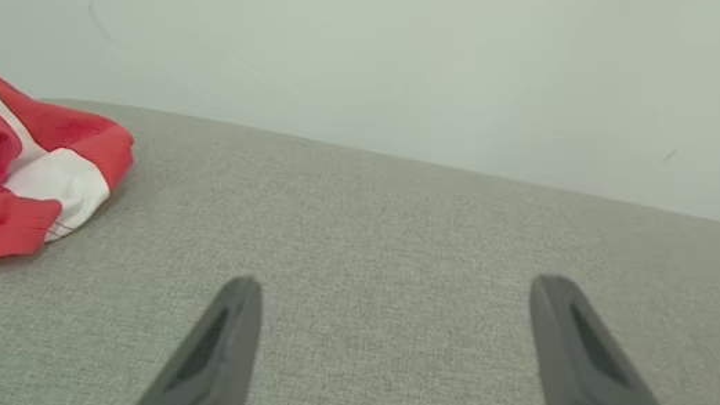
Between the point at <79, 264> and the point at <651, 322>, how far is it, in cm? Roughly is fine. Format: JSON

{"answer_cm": 30}

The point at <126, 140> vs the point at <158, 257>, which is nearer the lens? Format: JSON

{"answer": "point at <158, 257>"}

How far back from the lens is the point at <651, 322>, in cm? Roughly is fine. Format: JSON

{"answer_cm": 35}

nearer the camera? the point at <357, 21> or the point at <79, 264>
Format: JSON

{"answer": "point at <79, 264>"}

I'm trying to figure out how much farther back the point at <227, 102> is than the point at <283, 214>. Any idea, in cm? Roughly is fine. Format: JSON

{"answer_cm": 30}

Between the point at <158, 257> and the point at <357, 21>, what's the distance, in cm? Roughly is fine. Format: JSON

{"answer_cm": 39}

